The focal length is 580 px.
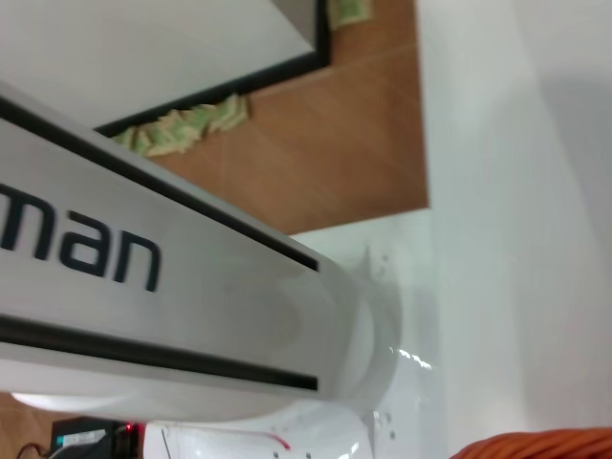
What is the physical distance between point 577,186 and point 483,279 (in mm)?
73

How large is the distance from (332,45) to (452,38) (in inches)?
18.08

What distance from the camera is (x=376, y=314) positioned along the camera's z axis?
0.491 m

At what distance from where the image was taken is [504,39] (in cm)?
37.7

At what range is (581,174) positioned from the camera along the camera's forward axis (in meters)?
0.328

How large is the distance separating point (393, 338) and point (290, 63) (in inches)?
19.50

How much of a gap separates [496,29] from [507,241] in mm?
145

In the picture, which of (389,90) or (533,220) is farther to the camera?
(389,90)

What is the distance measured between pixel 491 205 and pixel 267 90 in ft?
1.922

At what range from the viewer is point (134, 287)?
326 mm

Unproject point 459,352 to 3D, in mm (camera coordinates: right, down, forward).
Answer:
(85, 71, 337)

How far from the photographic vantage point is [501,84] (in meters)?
0.369

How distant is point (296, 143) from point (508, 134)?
483 millimetres

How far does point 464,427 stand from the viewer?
32.3 cm

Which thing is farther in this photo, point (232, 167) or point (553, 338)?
point (232, 167)

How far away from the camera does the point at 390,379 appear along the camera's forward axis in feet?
1.519

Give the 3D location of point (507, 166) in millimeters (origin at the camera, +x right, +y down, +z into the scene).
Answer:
(118, -39, 352)

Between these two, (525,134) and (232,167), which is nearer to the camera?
(525,134)

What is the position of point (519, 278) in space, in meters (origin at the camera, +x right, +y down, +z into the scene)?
(0.117, 0.027, 0.329)

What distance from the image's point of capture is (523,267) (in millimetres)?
330

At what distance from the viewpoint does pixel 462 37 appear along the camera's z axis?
1.294 feet
